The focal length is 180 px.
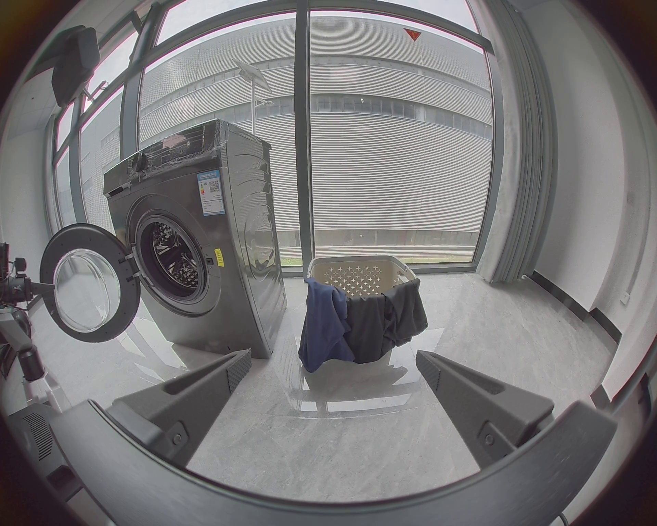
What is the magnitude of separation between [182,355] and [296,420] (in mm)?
624

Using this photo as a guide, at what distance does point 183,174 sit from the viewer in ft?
1.14

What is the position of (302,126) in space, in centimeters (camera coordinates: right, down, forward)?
(-14.1, -73.5, 81.4)

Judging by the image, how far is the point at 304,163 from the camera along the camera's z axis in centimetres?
90.8

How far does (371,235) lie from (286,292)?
2.363ft

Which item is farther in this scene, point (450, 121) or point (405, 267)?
point (450, 121)

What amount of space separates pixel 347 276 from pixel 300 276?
59.1 cm

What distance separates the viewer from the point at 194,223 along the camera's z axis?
411 mm

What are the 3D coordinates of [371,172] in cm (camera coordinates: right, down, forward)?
(28.0, -58.5, 107.4)

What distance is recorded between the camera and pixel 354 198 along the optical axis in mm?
1155

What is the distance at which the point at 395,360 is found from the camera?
65.9 centimetres

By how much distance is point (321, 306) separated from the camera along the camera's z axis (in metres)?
0.51

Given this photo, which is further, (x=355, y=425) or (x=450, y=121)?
(x=450, y=121)

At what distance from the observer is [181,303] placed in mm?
543

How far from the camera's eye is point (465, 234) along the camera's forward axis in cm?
127.7

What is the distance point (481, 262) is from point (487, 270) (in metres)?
0.08

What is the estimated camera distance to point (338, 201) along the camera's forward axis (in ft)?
3.81

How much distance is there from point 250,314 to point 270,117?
110.5 centimetres

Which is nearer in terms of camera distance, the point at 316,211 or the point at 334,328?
the point at 334,328

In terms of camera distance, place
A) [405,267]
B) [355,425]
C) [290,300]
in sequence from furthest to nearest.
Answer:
[290,300]
[405,267]
[355,425]

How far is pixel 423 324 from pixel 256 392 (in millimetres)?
672

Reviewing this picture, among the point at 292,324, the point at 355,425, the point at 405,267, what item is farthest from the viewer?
the point at 292,324

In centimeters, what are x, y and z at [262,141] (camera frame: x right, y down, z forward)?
(-25.4, -46.5, 57.8)
